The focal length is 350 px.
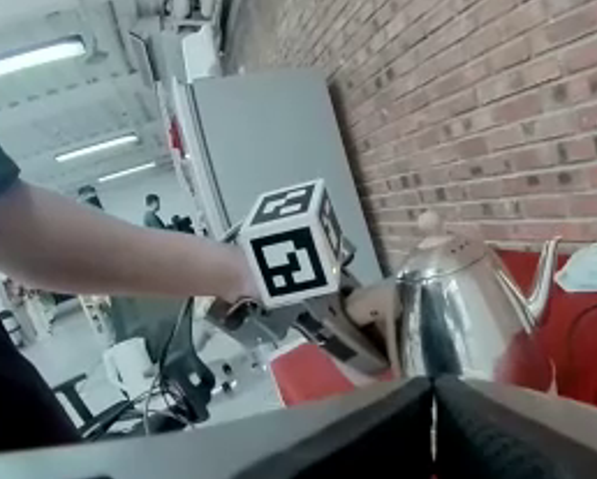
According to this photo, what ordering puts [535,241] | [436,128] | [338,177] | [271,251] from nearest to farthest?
[271,251], [535,241], [436,128], [338,177]

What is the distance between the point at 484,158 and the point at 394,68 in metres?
0.447

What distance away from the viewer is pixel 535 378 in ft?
0.847

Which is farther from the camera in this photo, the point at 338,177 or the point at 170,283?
the point at 338,177

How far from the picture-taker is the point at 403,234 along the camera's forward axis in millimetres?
1282

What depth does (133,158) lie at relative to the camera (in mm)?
4554

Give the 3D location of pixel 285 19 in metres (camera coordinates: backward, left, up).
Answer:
(-1.727, 0.134, 1.158)

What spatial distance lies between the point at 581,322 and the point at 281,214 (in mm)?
451

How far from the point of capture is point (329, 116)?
4.504 feet

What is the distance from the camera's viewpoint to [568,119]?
51.2 centimetres

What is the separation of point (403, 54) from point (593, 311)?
88.1 cm

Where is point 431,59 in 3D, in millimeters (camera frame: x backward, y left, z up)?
(-827, -335, 496)

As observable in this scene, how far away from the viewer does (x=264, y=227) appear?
0.915ft

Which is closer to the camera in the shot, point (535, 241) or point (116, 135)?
point (535, 241)

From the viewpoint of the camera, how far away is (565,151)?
1.781 feet

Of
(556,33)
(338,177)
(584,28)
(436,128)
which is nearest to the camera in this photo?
(584,28)

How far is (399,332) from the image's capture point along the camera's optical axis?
313 millimetres

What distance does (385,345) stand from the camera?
335 millimetres

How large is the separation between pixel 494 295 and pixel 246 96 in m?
1.213

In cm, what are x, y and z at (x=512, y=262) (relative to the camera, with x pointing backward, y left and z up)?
(-70.2, -48.5, -6.3)

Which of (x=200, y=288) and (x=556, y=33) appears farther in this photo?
(x=556, y=33)

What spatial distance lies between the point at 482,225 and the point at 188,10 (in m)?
2.777

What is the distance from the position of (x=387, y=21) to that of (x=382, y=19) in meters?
0.026
